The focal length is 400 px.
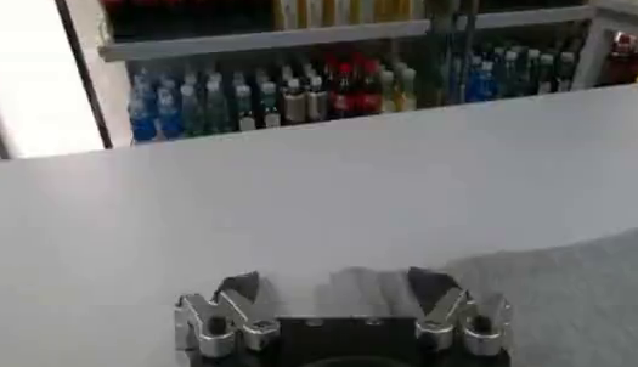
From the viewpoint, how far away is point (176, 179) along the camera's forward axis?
323mm

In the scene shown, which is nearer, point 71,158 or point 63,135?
point 71,158

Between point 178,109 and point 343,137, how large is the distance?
2.830 feet

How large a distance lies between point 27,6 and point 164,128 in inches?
34.03

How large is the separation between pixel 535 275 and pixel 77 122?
6.190 ft

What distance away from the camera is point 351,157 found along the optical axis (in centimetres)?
34.6

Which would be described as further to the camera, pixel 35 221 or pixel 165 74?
pixel 165 74

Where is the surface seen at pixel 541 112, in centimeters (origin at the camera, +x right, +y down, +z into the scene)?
(23.1, -7.4, 41.8)

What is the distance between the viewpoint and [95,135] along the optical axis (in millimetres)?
1730

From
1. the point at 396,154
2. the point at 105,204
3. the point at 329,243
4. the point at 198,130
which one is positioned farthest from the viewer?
the point at 198,130

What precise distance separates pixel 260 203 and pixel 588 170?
0.855 ft

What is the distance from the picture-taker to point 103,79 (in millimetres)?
1362

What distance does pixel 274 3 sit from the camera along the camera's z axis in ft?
3.485

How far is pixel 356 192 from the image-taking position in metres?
0.301

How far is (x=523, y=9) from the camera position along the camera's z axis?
1.190 meters

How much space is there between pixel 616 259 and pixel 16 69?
6.373 feet

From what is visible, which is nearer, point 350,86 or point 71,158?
point 71,158

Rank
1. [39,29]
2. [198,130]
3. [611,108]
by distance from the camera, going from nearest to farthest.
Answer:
[611,108] < [198,130] < [39,29]

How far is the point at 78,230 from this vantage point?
270 millimetres

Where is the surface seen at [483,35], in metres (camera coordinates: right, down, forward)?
(0.572, -0.516, 1.404)

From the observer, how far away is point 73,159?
355 millimetres

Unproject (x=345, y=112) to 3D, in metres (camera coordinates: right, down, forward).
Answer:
(0.081, -0.217, 1.227)

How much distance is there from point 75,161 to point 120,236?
13.5 centimetres
